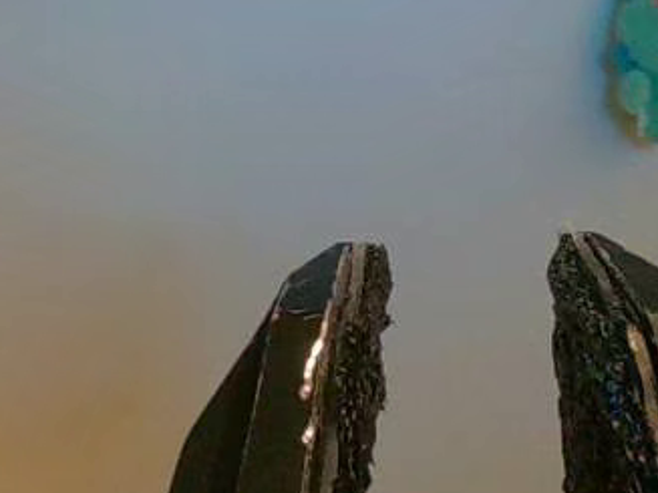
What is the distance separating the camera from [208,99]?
32.0 cm

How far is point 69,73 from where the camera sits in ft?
0.970

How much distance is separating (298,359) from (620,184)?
0.358 m

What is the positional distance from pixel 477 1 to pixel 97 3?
157 mm

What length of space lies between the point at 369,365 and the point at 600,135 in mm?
329

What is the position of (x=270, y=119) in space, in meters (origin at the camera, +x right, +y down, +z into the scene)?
(-0.023, -0.052, 0.334)

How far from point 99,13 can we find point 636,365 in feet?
0.844

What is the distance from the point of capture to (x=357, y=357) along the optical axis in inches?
3.49

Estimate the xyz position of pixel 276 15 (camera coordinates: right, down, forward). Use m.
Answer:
(-0.020, -0.090, 0.316)

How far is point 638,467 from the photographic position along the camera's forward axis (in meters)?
0.074

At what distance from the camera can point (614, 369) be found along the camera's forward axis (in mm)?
81

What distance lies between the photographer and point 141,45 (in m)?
0.301

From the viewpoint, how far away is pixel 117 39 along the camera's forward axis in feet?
0.975

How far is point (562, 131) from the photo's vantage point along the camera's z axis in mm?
384

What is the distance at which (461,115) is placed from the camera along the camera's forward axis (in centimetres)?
36.3

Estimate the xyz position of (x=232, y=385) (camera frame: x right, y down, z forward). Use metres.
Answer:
(-0.009, 0.013, 0.083)

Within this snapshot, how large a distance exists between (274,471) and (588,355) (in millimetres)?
38

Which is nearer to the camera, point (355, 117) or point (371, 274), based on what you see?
point (371, 274)

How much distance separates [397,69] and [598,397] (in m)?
0.275
